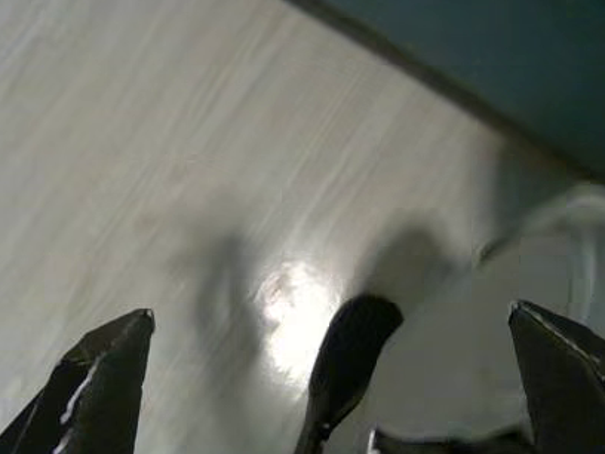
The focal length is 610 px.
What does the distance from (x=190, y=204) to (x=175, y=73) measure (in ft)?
0.44

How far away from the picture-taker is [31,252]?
0.58 meters

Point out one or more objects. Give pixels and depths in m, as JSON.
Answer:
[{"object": "pale wood floor", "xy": [30, 100], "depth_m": 0.600}]

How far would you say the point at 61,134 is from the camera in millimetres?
596

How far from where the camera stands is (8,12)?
609mm

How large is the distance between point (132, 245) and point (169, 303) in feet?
0.22

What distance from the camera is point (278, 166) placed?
59.9 cm

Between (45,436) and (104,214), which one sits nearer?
(45,436)

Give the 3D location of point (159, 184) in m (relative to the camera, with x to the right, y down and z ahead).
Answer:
(-0.143, -0.042, 0.594)

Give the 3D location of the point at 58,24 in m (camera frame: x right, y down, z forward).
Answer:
(-0.250, -0.207, 0.610)

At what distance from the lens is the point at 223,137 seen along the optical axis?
602mm

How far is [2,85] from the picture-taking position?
1.969ft

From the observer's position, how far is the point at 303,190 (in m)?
0.59

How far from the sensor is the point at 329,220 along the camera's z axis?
59.2 cm

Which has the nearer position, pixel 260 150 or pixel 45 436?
pixel 45 436

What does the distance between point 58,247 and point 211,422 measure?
22.4cm

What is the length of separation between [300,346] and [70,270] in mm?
235
